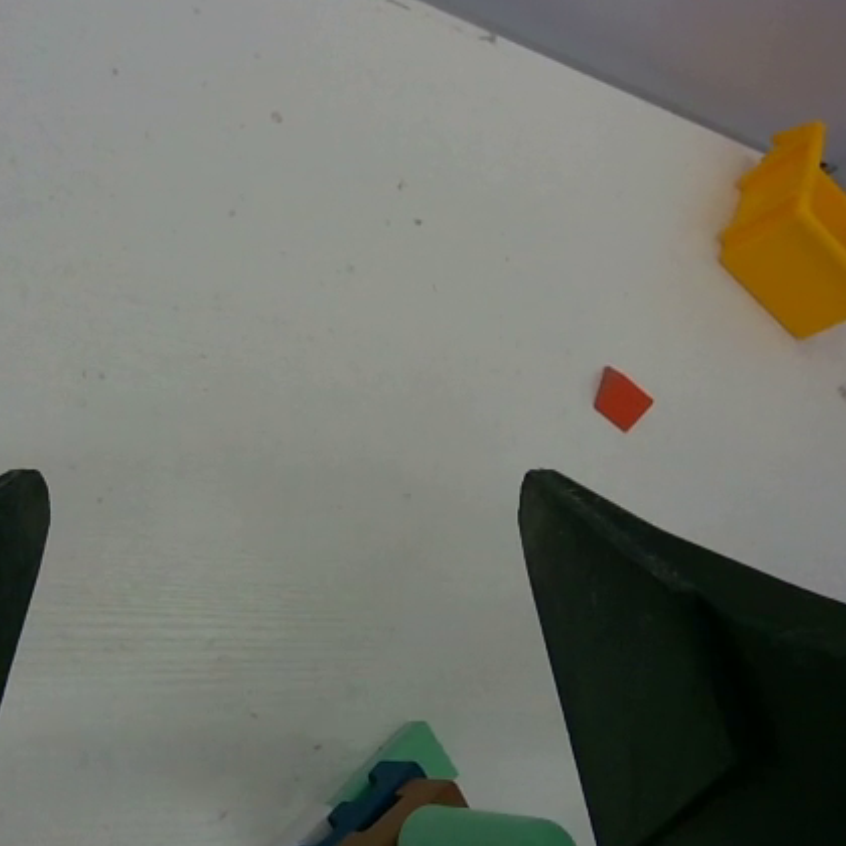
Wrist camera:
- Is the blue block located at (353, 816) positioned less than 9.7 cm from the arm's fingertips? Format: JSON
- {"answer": false}
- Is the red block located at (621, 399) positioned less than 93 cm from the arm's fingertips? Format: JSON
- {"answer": true}
